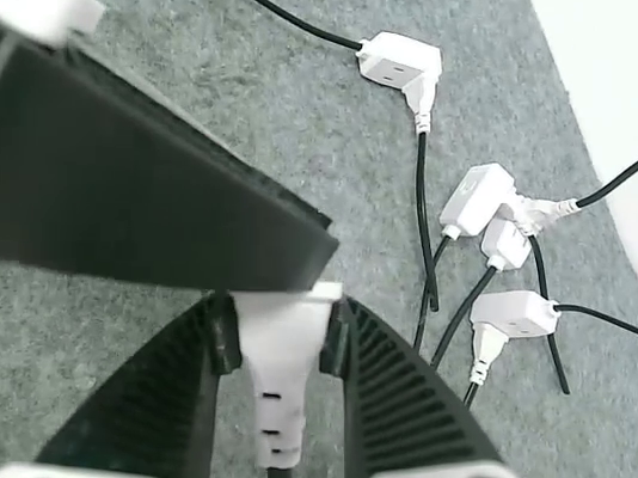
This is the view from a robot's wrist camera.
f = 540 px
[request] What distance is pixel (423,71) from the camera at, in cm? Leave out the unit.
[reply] 35.1
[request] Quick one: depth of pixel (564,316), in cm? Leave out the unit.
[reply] 42.7
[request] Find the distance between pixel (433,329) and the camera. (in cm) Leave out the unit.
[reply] 36.0
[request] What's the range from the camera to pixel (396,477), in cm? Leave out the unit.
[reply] 8.0
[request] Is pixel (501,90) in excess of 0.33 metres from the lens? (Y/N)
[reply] Y
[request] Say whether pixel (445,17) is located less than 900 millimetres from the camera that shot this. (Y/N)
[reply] Y
